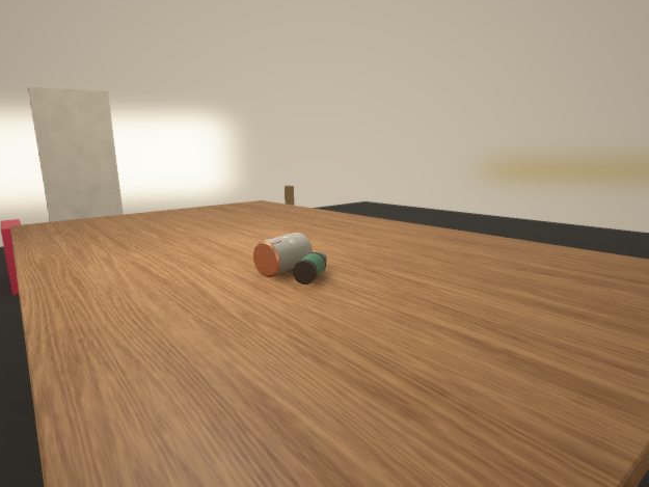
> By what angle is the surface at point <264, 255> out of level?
~90°
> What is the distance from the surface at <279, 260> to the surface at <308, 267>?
~6.8 centimetres
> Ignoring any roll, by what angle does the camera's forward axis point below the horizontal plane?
~13°
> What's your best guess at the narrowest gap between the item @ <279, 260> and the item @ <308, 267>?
~0.8 centimetres
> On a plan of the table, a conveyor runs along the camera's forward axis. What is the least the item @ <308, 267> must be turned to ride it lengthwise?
~17°
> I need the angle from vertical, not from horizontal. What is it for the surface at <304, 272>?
~0°
